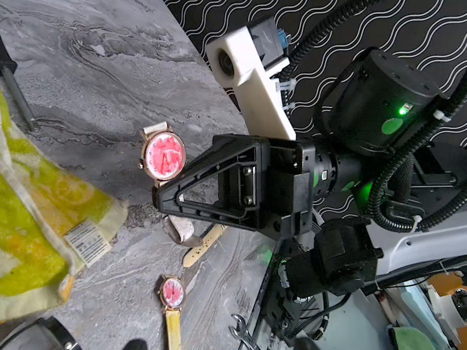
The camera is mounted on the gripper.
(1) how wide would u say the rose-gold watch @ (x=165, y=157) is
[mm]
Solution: 29 mm.
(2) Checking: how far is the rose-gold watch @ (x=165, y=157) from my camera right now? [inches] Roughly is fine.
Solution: 7 in.
